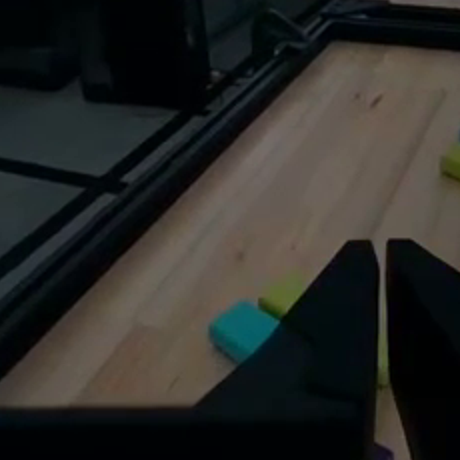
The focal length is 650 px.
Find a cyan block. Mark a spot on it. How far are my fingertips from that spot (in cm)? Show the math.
Where the fingertips would meet: at (382, 269), depth ~ 11.0 cm
Cyan block: at (245, 327), depth ~ 29.7 cm
Forward = object depth - fingertip depth = 29.7 - 11.0 = 18.7 cm
Right of the fingertips ~ -4.6 cm
Down from the fingertips ~ 5.9 cm
Distance = sqrt(forward**2 + right**2 + down**2) = sqrt(18.7**2 + (-4.6)**2 + 5.9**2) = 20.1 cm
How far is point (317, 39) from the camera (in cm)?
63.4
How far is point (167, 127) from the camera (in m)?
2.357
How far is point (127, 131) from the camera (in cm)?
233.4
